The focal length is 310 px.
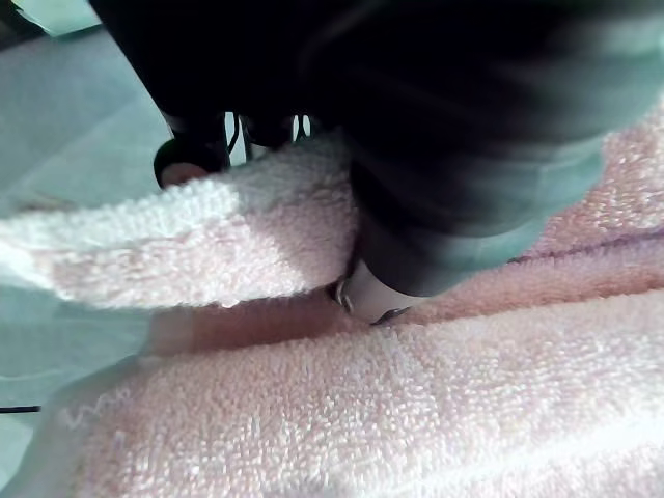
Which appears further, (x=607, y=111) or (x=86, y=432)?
(x=86, y=432)

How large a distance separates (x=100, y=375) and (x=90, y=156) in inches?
5.27

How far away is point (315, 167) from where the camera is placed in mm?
93

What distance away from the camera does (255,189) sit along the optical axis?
0.091 meters

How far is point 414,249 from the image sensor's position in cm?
7.9

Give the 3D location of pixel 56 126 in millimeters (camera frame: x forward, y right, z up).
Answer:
(184, -168, 79)

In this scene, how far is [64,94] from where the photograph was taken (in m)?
0.183

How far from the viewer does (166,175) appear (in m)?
0.103

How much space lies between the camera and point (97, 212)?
0.298ft

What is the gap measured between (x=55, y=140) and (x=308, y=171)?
0.189 metres

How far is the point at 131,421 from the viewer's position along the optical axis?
0.342ft

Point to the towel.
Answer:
(310, 414)

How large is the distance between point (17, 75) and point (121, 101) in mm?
72

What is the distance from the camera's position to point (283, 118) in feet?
0.342

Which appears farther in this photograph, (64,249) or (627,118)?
(64,249)

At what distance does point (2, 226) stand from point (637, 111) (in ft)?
0.506

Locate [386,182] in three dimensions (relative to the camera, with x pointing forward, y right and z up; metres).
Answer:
(0.069, 0.010, 0.017)

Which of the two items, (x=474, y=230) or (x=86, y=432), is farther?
(x=86, y=432)
